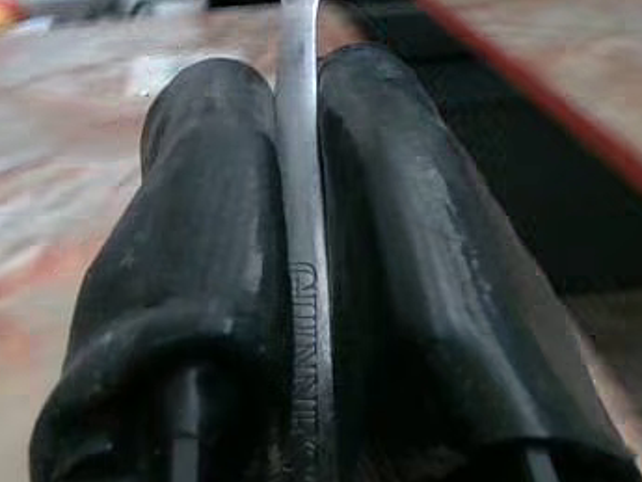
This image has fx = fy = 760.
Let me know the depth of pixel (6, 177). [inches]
18.0 inches
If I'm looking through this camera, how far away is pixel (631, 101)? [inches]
19.6 inches
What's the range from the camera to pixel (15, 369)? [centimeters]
30.5 centimeters
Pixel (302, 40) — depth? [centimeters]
10.6 centimeters
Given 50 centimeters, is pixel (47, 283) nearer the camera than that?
yes
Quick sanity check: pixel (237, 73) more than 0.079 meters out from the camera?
yes
